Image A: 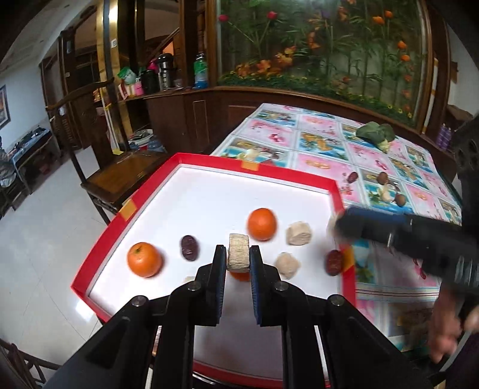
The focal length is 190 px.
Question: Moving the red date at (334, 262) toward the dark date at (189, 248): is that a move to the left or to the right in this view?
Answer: left

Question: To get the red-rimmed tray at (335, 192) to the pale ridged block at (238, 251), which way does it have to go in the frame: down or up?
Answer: down

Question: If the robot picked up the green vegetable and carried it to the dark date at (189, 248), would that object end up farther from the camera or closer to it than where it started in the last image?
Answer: closer

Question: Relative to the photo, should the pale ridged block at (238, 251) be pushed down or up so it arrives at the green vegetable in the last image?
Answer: up

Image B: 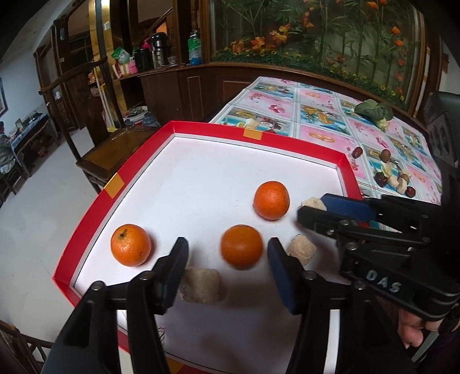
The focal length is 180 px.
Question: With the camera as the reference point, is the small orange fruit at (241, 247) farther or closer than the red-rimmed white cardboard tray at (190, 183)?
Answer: closer

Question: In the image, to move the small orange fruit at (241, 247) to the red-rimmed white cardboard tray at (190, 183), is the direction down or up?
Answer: up

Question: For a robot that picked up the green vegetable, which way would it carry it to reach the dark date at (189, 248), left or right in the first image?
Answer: left

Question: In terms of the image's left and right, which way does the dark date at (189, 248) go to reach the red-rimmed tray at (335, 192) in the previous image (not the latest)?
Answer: right

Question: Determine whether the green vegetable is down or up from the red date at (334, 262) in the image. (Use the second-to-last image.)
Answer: up

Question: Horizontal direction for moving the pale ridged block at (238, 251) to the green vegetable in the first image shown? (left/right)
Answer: right

